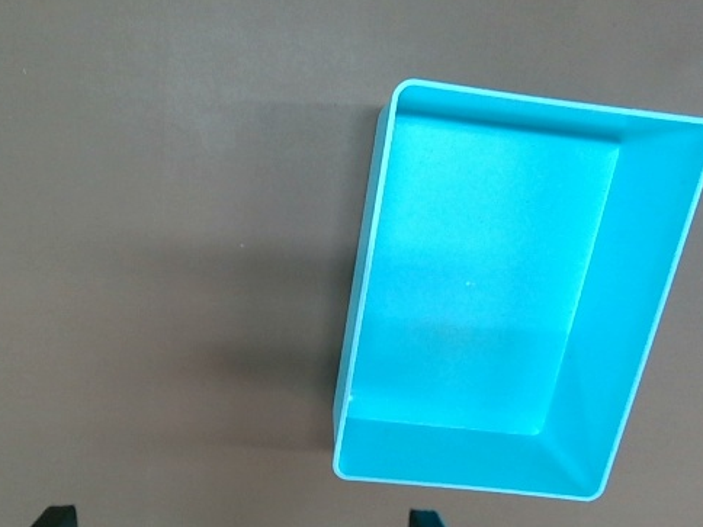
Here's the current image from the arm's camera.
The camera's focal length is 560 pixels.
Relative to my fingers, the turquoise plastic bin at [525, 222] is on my right.
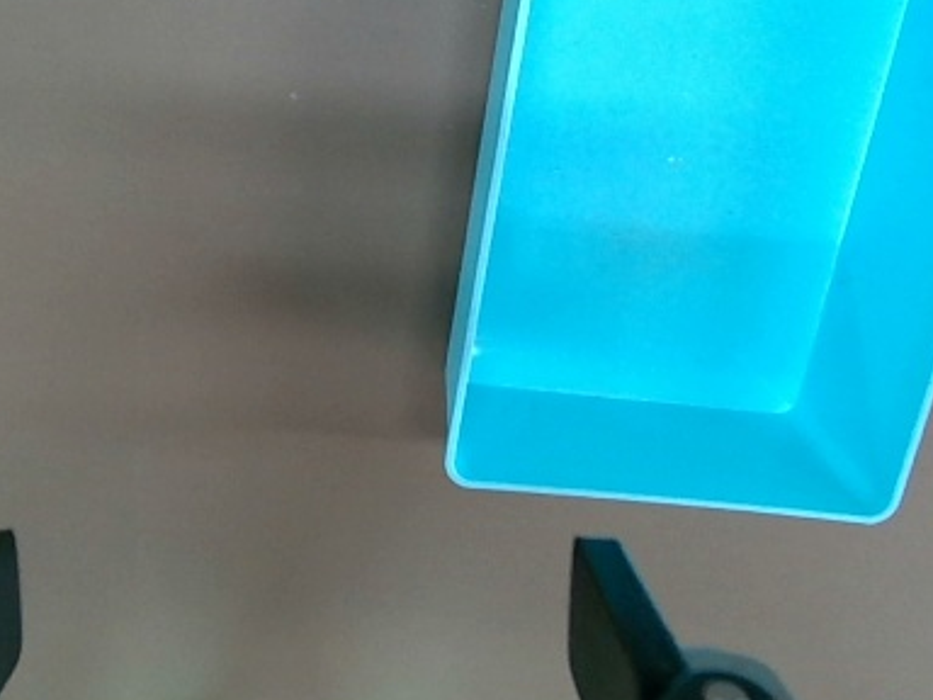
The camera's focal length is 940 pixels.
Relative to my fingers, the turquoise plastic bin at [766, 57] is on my right.
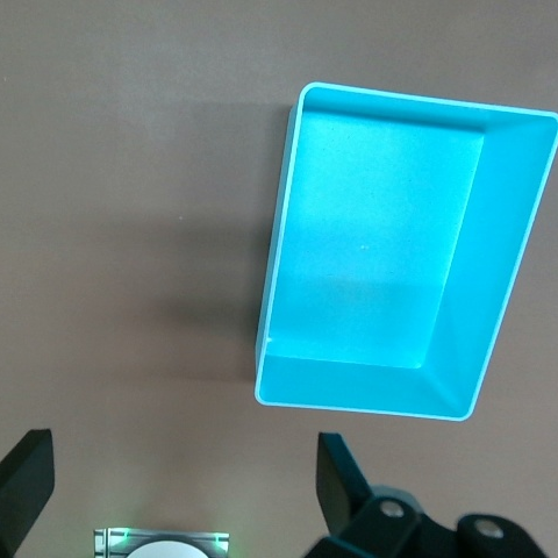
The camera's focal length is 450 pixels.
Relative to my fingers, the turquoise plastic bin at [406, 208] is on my right.
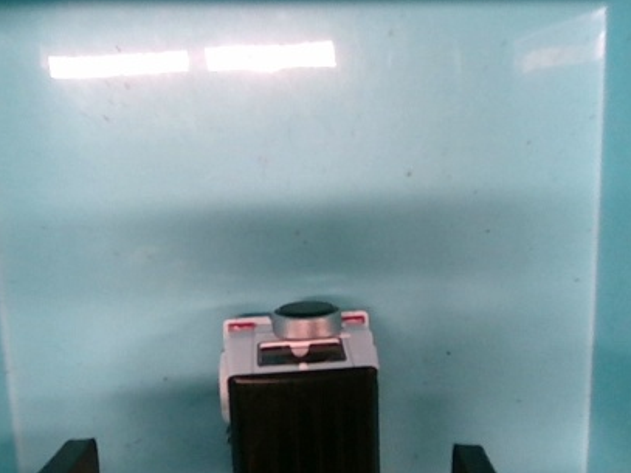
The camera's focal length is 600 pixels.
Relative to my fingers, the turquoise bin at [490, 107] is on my right.
